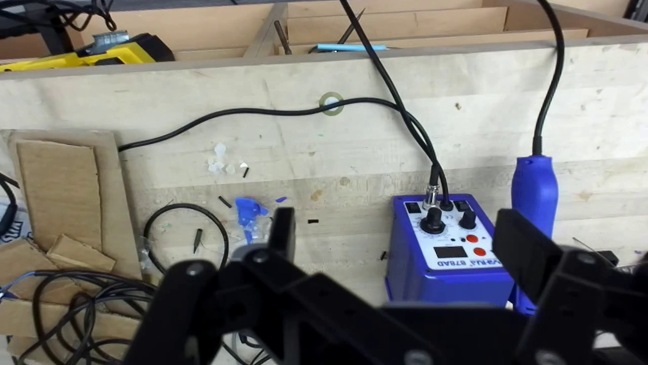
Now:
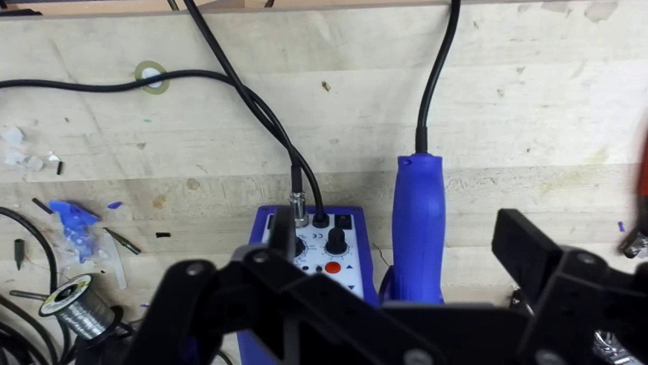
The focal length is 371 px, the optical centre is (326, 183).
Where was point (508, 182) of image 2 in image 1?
[580, 172]
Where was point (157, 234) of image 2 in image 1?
[308, 221]
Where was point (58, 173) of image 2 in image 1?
[244, 176]
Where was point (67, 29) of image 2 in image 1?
[277, 71]
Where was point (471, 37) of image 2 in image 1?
[568, 69]
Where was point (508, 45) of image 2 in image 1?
[593, 74]
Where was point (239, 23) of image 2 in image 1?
[404, 64]
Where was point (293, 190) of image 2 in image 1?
[431, 183]
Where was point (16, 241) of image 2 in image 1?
[198, 230]
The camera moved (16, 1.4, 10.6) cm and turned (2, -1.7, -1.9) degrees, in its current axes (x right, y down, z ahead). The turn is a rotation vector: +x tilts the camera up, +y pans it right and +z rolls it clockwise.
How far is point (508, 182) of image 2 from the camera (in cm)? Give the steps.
Match in image 1: (580, 172)
Lens distortion: small
With the camera's turn undone = (580, 172) rotated by (-2, 1.7, 1.9) degrees = (597, 194)
Shift in x = 597 - 508 = 89 px
Pixels from centre = 597 - 326 = 271 px
Depth = (focal length × move right - pixels from centre × move ahead) / shift = (371 × 16 - 271 × 10.6) / 89 = (5936 - 2872.6) / 89 = 3063.4 / 89 = 34.4 cm
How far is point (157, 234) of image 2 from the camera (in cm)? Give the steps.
Match in image 1: (308, 221)
Lens distortion: small
With the camera's turn undone = (308, 221) rotated by (-2, 1.7, 1.9) degrees = (317, 234)
Shift in x = 317 - 157 = 160 px
Pixels from centre = 317 - 326 = -9 px
Depth = (focal length × move right - pixels from centre × move ahead) / shift = (371 × 16 - (-9) × 10.6) / 160 = (5936 - (-95.4)) / 160 = 6031.4 / 160 = 37.7 cm
